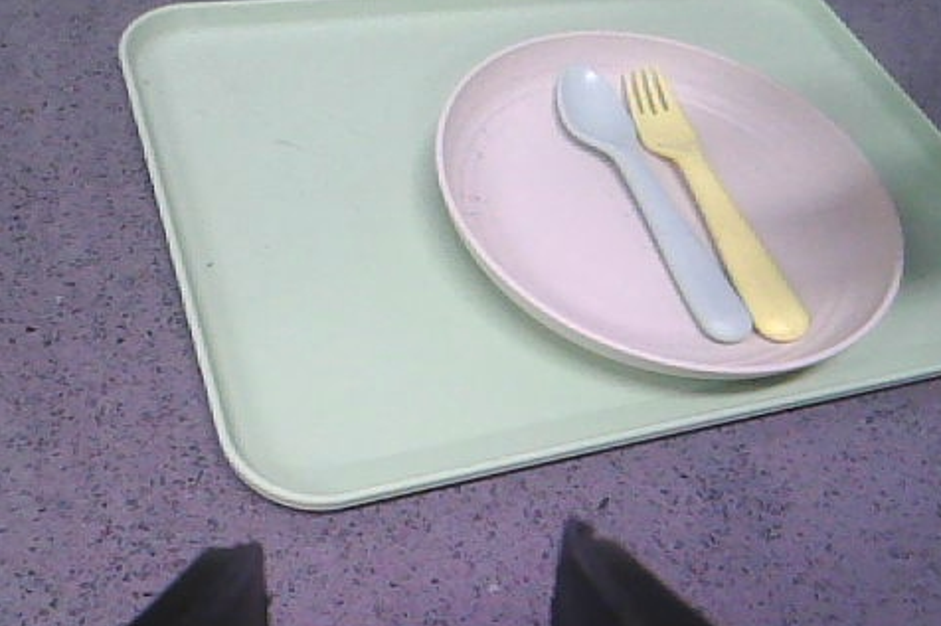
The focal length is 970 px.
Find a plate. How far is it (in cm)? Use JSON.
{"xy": [546, 216], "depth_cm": 41.8}
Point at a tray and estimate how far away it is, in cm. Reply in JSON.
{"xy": [370, 372], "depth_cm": 36.1}
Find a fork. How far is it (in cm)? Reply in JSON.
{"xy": [665, 127], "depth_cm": 46.0}
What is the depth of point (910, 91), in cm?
52.4
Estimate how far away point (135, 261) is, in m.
0.38
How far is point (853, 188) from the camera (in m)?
0.43
